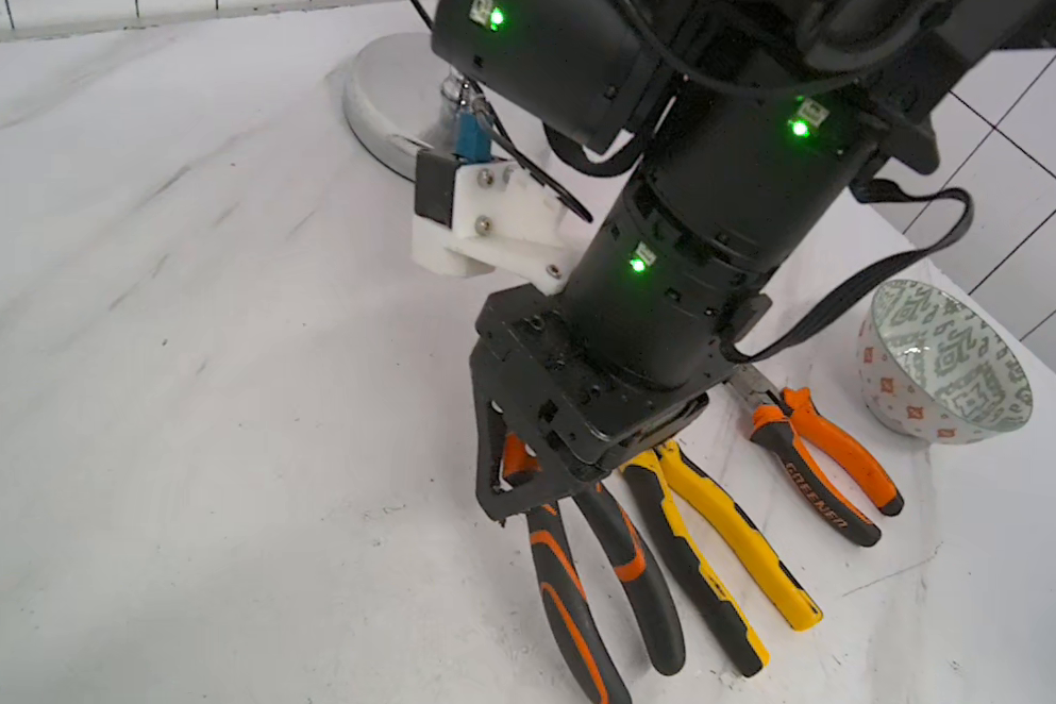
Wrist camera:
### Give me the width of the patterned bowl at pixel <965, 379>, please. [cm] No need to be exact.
12 cm

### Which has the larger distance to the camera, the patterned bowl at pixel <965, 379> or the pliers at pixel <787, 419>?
the patterned bowl

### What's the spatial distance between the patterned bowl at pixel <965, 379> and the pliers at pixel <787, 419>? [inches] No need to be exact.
7 in

